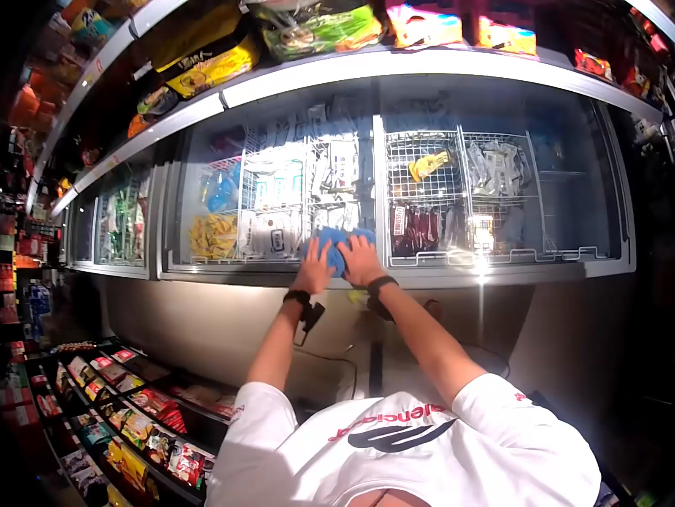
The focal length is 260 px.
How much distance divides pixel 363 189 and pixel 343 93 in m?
0.377

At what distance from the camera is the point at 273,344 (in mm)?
430

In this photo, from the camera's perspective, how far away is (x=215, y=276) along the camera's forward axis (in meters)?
0.878

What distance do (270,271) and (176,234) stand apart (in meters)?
0.500

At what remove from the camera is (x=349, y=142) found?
91.1cm

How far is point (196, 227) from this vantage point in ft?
3.472

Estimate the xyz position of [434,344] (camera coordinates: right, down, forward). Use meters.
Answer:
(0.137, 0.131, 0.338)

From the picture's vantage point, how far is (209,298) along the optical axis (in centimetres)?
165.6

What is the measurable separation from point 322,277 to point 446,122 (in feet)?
2.691

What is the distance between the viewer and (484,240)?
3.056ft

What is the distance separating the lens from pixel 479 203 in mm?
885

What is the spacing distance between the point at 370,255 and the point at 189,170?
0.959 metres

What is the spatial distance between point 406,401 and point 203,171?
1250mm

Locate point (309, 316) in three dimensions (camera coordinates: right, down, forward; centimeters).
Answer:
(-6.5, 14.1, 57.2)

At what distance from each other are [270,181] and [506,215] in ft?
3.248

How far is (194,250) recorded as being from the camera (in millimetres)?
1048

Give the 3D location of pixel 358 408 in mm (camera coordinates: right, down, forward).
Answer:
(30, 254, 371)

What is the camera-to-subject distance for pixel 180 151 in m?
0.950
